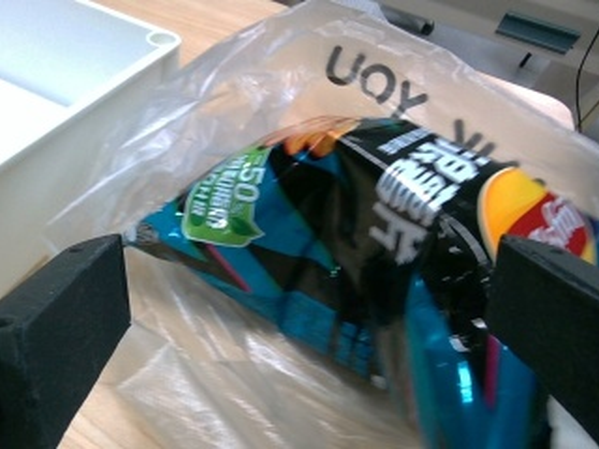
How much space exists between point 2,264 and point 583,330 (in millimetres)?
214

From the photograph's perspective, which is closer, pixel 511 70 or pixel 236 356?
pixel 236 356

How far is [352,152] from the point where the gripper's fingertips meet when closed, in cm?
5.5

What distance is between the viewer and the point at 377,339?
6.50 inches

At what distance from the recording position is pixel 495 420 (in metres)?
0.119

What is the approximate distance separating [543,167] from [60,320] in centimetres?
25.5

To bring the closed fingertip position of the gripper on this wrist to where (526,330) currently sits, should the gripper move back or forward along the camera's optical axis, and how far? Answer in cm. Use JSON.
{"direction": "back", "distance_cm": 2.8}

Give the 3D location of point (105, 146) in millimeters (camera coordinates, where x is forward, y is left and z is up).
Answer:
(184, 90, 36)

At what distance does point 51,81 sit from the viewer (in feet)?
0.930

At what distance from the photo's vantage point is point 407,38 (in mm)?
264

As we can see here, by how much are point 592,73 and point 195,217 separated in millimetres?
1575

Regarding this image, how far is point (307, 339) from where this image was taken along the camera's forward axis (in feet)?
0.664

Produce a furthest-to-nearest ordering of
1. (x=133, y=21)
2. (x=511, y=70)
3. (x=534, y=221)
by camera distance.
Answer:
(x=511, y=70) → (x=133, y=21) → (x=534, y=221)

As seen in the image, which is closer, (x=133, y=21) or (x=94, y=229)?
(x=94, y=229)

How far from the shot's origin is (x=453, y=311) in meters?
0.129

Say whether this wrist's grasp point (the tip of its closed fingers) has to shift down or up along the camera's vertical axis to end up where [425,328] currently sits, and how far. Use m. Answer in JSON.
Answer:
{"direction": "down", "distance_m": 0.027}

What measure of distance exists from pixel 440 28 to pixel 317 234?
2.244 metres

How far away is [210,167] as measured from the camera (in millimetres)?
212

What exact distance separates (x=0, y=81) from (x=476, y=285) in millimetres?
351

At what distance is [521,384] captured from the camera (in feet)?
0.388

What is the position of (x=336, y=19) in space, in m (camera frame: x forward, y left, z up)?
(0.265, -0.023, 0.133)

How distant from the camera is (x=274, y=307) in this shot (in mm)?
200

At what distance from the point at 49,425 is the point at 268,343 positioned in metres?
0.148

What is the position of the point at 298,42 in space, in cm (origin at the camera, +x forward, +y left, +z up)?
(26.8, 0.1, 12.0)

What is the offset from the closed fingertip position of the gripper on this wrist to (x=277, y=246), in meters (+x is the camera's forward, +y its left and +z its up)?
(0.067, 0.011, -0.003)

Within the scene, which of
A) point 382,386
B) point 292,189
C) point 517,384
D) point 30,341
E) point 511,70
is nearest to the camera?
point 30,341

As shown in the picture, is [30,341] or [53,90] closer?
[30,341]
